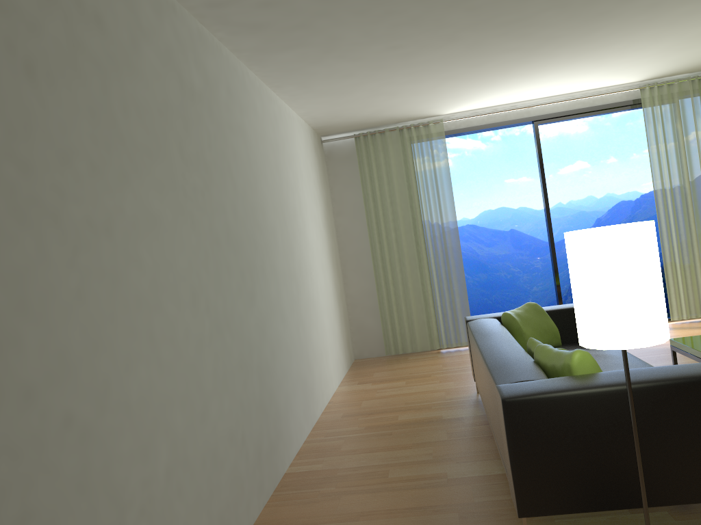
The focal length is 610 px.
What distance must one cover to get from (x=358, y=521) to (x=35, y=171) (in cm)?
212

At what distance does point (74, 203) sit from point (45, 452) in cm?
74

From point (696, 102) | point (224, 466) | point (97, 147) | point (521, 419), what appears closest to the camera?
point (97, 147)

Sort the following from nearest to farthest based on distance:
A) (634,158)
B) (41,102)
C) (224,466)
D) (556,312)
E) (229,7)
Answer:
1. (41,102)
2. (224,466)
3. (229,7)
4. (556,312)
5. (634,158)

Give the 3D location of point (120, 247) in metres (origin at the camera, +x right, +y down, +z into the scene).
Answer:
(-0.80, -0.05, 2.12)

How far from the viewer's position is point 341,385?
5.87 m

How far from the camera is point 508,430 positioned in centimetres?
238

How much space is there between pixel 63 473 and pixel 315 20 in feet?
9.10

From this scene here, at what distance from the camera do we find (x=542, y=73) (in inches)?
218

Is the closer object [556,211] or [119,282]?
[119,282]

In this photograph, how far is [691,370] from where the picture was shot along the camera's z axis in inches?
93.6

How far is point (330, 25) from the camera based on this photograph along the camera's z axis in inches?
143

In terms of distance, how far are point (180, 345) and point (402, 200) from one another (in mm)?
4712

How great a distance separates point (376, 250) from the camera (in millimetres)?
6957

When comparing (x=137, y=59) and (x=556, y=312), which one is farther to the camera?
(x=556, y=312)

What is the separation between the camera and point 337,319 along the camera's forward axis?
250 inches

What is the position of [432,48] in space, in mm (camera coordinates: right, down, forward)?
(584, -1533, 4337)

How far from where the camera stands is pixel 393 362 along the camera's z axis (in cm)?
666

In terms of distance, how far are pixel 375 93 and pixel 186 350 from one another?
354 centimetres

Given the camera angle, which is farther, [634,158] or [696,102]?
[634,158]

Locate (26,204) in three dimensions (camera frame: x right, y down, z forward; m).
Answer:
(-0.88, -0.16, 1.65)

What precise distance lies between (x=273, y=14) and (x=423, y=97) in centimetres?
271

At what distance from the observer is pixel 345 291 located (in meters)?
7.15
